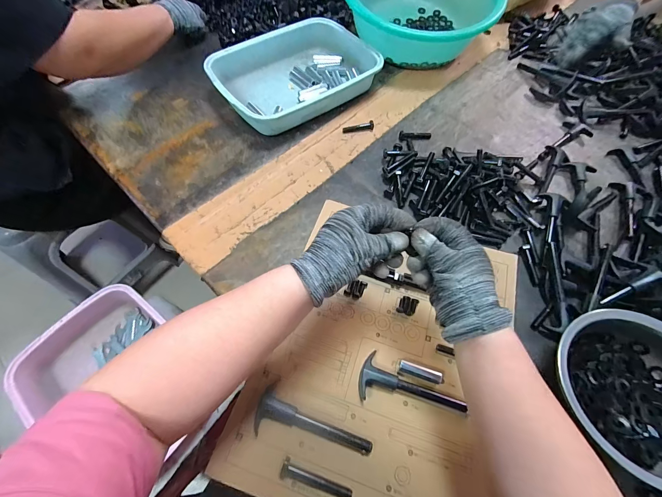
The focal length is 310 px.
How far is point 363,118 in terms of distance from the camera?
0.623 m

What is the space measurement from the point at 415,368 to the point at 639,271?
1.215 ft

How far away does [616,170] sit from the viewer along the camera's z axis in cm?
57.3

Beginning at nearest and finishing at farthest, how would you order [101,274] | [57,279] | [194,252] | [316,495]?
[316,495] → [194,252] → [57,279] → [101,274]

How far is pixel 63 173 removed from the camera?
65.7 centimetres

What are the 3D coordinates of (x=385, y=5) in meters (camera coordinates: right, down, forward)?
(0.139, -0.622, 0.784)

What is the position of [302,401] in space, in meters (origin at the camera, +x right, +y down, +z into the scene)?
(-0.033, 0.177, 0.353)

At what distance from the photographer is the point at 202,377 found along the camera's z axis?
0.235 metres

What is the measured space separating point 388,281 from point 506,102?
525mm

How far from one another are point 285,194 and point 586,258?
0.490m

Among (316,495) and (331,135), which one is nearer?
(316,495)

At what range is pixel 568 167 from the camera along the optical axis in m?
0.573

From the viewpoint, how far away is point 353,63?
27.00 inches

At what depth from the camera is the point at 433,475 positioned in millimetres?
323

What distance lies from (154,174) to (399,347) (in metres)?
0.498

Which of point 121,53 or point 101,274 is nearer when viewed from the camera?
point 121,53

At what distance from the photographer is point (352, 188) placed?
0.531 m

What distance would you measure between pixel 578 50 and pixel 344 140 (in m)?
0.568

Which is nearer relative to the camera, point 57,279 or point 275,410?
point 275,410

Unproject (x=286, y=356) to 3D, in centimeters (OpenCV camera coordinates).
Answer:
(-5.5, 13.3, 37.7)

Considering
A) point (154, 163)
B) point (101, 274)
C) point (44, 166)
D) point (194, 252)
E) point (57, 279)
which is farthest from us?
point (101, 274)

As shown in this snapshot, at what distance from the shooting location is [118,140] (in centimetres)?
59.0

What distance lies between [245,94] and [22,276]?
60.31 inches
